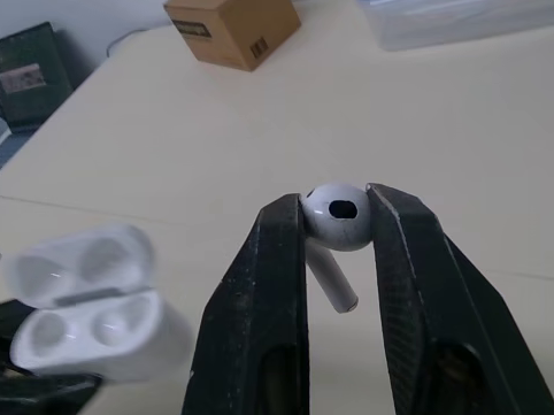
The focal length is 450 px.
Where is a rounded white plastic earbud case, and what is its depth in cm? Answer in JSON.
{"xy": [104, 324], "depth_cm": 13.1}
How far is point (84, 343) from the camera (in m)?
0.128
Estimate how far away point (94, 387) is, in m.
0.128
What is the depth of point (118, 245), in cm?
12.8
